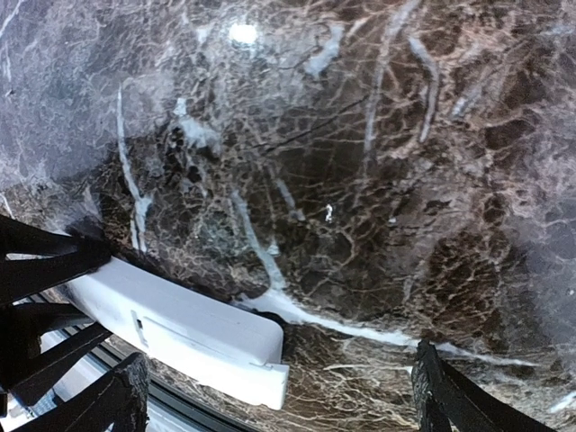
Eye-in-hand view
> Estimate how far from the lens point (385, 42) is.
63 mm
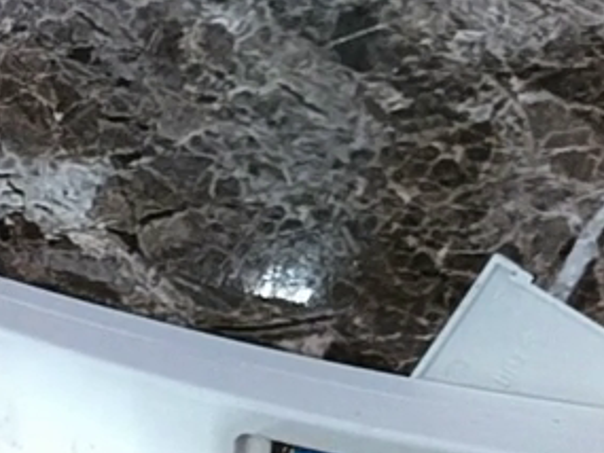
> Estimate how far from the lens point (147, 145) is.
123 mm
